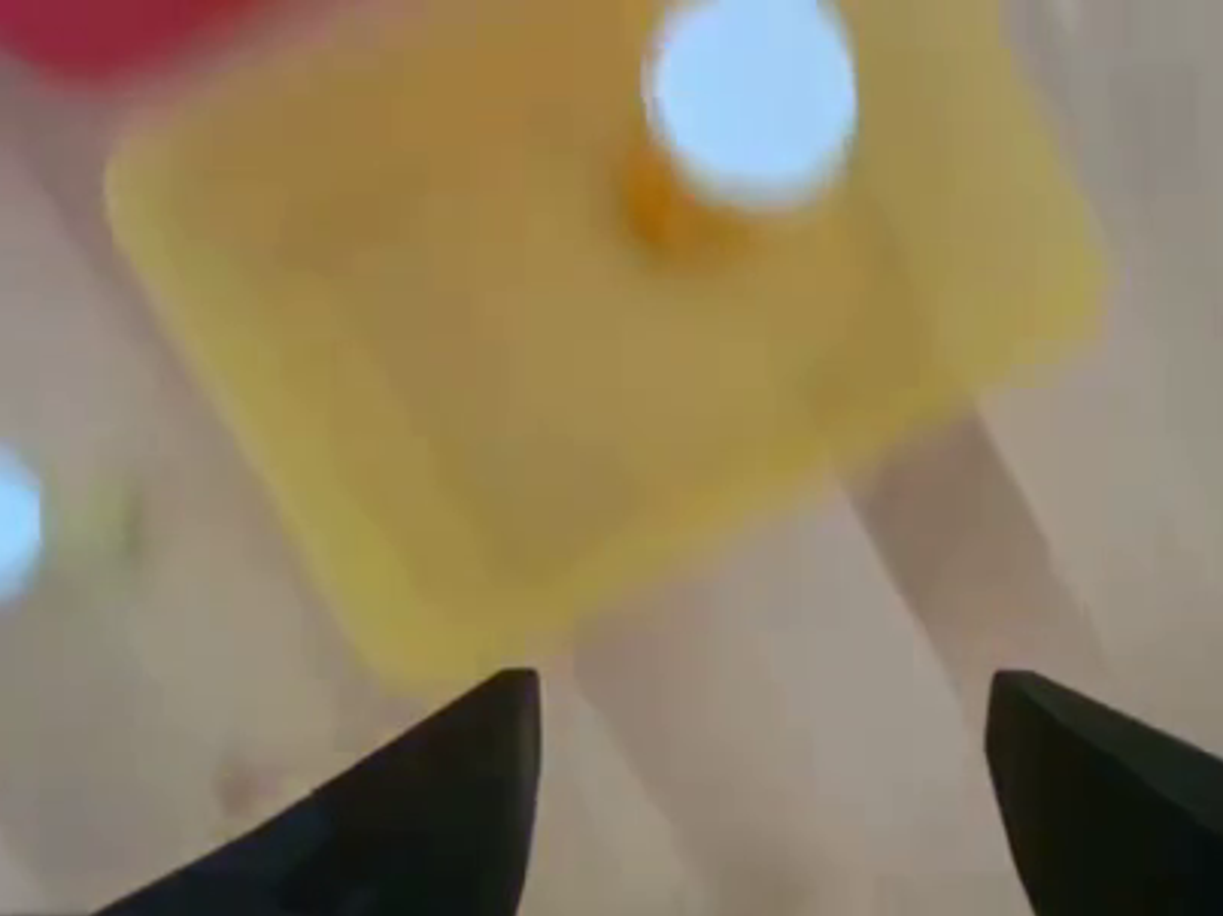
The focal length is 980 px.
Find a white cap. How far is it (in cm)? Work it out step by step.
Location: (748, 74)
Edges: (647, 106), (857, 106)
Apparent size = 857 - 647 = 210 px
Actual size ≈ 4.4 cm
Distance from the camera = focal length × actual size / apparent size = 980 × 4.4 / 210 = 20.5 cm
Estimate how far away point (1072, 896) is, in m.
0.085
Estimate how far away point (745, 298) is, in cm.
27.2
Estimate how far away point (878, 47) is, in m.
0.279
